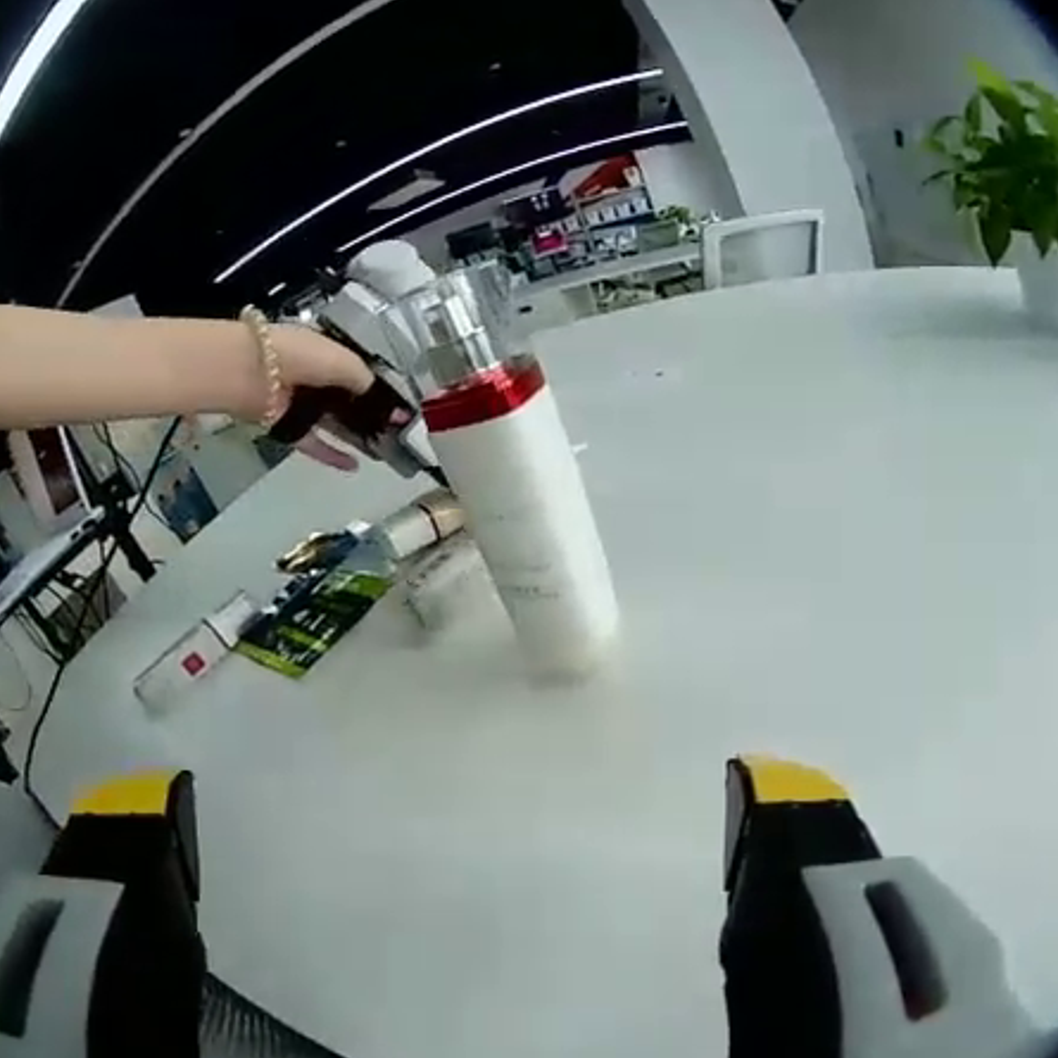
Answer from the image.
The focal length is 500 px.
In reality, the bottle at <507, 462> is 1.6 inches wide.
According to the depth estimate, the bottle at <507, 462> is 6.2 inches from the camera.
